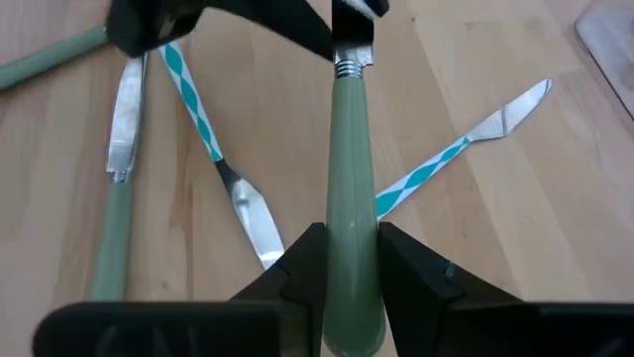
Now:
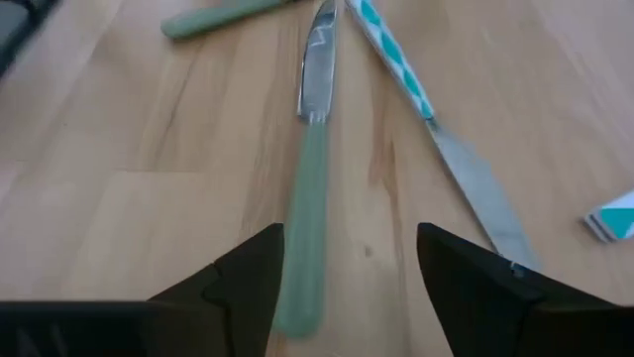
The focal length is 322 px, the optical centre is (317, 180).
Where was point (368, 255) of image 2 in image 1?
[164, 288]
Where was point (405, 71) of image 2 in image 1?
[199, 118]
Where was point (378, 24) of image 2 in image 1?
[180, 71]
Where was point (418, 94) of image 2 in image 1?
[208, 140]
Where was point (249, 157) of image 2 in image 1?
[61, 218]
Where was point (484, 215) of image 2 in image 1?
[258, 240]
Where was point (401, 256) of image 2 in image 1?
[191, 284]
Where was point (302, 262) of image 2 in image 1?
hidden
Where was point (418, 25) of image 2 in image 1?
[225, 59]
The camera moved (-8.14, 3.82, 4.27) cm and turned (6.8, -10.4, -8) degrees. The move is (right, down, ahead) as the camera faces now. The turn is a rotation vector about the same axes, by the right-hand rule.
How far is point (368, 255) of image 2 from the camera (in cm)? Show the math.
In image 1: (164, 288)
Lens distortion: small
With the camera's turn undone = (164, 288) rotated by (-6.8, 10.4, 8) degrees = (210, 305)
Parallax in x = 210 - 368 = -158 px
Pixels from centre = 210 - 317 = -107 px
Depth = (focal length × move right - pixels from centre × move ahead) / parallax = (322 × (-8.14) - (-107) × 4.27) / (-158) = (-2621.08 - (-456.89)) / (-158) = -2164.19 / (-158) = 13.7 cm
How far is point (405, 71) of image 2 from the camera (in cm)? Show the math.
In image 1: (199, 118)
Lens distortion: small
With the camera's turn undone = (199, 118) rotated by (-6.8, 10.4, 8) degrees = (270, 148)
Parallax in x = 270 - 405 = -135 px
Pixels from centre = 270 - 317 = -47 px
Depth = (focal length × move right - pixels from centre × move ahead) / parallax = (322 × (-8.14) - (-47) × 4.27) / (-135) = (-2621.08 - (-200.69)) / (-135) = -2420.39 / (-135) = 17.9 cm
